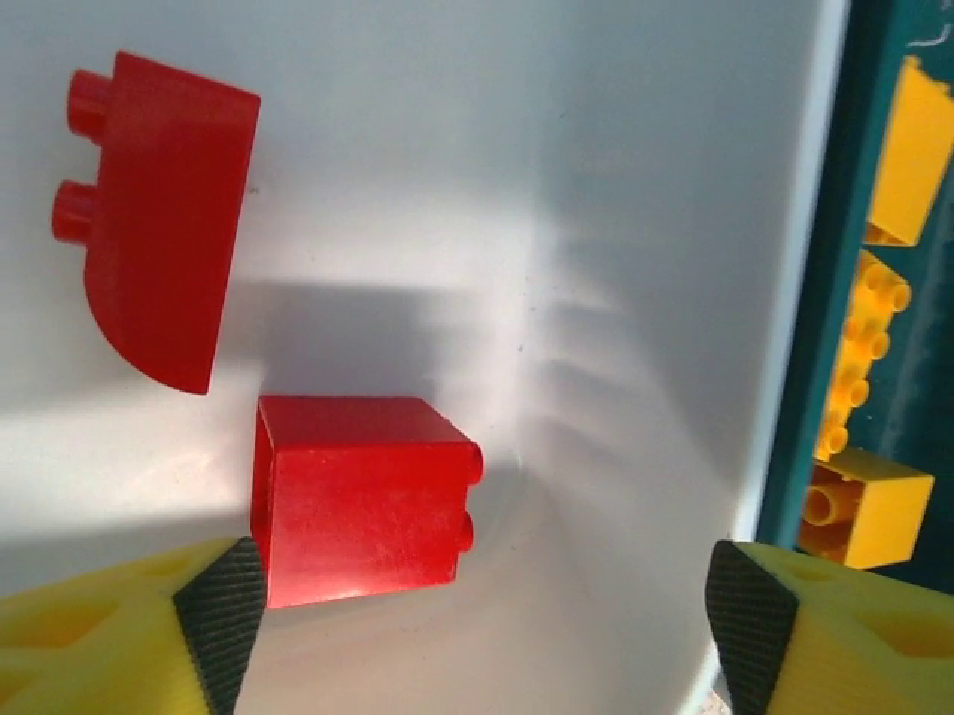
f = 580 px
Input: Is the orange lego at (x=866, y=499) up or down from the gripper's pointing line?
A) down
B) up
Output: A)
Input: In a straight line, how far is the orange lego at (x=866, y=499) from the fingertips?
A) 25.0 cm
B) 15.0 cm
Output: B)
